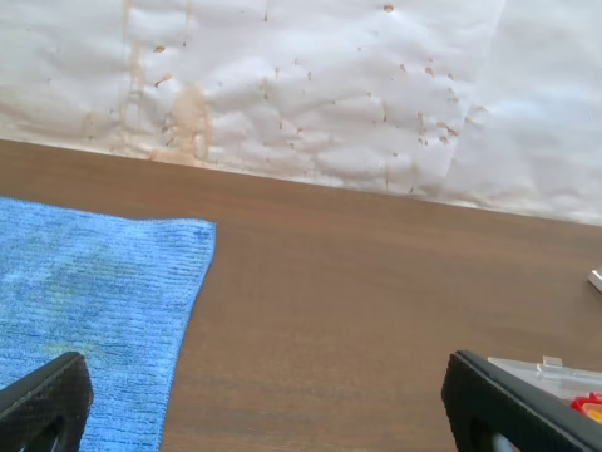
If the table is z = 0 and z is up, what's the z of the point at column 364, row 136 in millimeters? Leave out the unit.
77

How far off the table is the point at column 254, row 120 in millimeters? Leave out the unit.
75

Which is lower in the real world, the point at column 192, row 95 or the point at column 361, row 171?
point at column 361, row 171

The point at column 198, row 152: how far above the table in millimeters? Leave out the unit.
18

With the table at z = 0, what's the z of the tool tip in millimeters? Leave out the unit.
165

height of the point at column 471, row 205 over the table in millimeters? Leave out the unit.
0

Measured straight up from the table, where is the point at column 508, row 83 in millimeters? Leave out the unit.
176

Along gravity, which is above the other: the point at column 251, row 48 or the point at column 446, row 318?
point at column 251, row 48

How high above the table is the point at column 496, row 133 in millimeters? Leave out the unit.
110

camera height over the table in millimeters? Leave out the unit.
245

